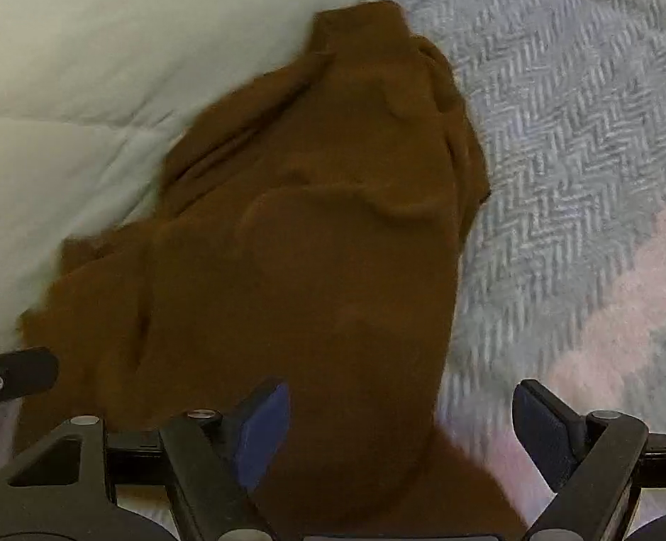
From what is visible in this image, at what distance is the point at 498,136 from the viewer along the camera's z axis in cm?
26.6

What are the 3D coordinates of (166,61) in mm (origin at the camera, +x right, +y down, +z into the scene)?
(-122, -146, 342)

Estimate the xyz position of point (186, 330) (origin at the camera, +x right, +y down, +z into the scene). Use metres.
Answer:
(-0.083, 0.033, 0.288)

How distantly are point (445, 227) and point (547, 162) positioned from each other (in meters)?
0.063

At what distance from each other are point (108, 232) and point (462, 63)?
26.6 cm

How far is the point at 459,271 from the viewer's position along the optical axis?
248mm

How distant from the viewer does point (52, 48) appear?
30.8 cm

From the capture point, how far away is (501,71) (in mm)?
281

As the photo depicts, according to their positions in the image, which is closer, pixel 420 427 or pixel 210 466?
pixel 210 466

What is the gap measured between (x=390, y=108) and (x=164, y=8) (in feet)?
0.599

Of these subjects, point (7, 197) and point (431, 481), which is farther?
point (7, 197)

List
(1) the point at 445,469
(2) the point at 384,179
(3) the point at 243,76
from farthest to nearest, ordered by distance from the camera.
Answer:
(3) the point at 243,76 → (2) the point at 384,179 → (1) the point at 445,469

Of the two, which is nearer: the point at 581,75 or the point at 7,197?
the point at 581,75

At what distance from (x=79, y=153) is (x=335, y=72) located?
0.189m

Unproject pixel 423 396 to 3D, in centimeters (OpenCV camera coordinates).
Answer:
(3.9, 5.6, 22.7)

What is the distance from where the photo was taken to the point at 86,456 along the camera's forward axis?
0.077m

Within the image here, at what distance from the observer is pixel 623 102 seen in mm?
244

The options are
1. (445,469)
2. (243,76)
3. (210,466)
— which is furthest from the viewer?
(243,76)

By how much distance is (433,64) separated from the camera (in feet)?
1.013

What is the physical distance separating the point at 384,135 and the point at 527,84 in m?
0.088

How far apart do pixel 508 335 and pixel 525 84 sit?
14.8 centimetres

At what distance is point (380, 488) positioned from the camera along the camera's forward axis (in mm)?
217

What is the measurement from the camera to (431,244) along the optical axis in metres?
0.254
